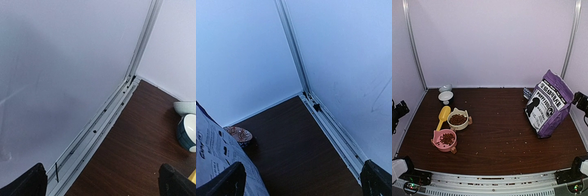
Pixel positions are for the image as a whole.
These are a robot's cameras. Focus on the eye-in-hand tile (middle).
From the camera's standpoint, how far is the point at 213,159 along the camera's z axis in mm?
160

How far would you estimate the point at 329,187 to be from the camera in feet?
0.91

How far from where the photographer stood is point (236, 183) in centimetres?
8.2

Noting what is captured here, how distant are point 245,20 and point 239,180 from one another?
0.50m

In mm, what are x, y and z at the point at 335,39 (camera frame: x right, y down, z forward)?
(82, -120, 256)

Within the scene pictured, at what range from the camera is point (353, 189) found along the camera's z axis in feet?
0.83

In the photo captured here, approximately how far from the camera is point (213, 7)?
36.0 centimetres

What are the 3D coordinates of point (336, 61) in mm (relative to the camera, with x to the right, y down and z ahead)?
(94, -81, 294)

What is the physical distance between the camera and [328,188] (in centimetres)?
27.7

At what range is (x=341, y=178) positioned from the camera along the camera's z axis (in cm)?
28.5

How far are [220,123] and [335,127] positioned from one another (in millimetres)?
515

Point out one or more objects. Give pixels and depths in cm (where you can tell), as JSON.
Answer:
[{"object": "patterned bowl", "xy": [239, 134], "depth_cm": 48.4}, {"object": "bag", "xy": [196, 155]}]

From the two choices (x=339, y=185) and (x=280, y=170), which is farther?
(x=280, y=170)

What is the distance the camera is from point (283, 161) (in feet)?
1.22

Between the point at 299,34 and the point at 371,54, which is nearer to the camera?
the point at 371,54

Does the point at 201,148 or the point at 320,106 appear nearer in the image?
the point at 201,148

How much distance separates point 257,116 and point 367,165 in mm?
533

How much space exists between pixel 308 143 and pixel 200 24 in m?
0.56
